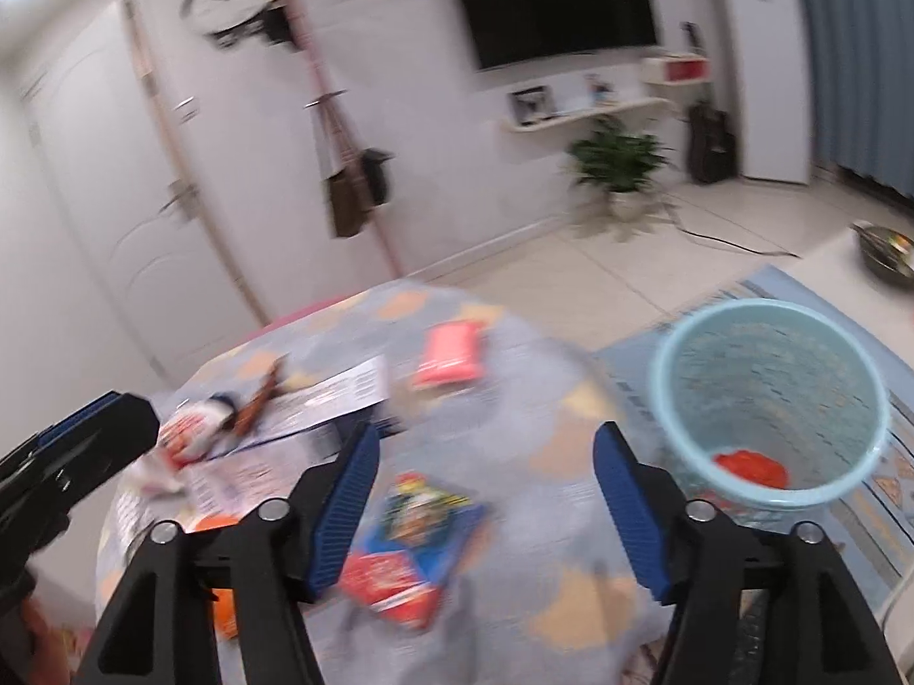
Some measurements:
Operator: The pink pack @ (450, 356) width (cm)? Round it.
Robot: 5 cm
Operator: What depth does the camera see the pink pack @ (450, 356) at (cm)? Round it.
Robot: 31 cm
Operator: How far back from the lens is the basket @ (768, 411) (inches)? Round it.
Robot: 18 in
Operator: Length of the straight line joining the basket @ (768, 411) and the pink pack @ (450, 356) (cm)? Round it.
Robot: 44 cm
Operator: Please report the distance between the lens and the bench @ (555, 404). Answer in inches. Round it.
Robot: 11 in
